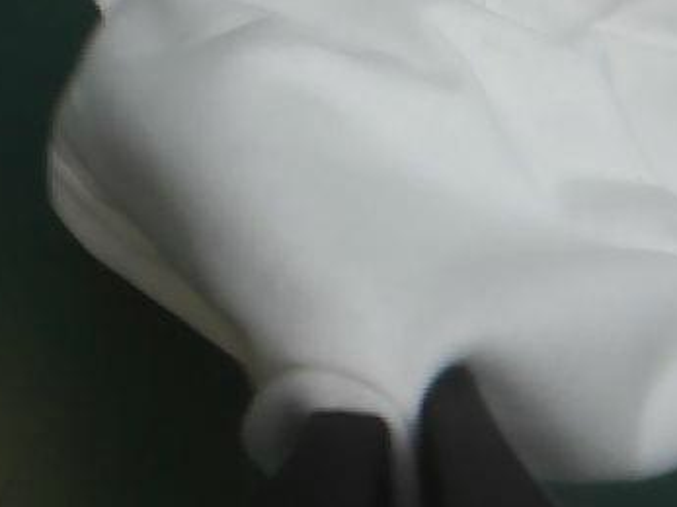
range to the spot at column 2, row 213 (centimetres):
29.0
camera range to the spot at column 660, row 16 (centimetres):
28.4
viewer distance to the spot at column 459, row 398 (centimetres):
10.6
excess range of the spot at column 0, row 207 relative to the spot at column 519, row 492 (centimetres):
20.2
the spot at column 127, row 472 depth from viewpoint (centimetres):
29.5
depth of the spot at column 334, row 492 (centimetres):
8.8
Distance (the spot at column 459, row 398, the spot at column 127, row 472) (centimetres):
20.9
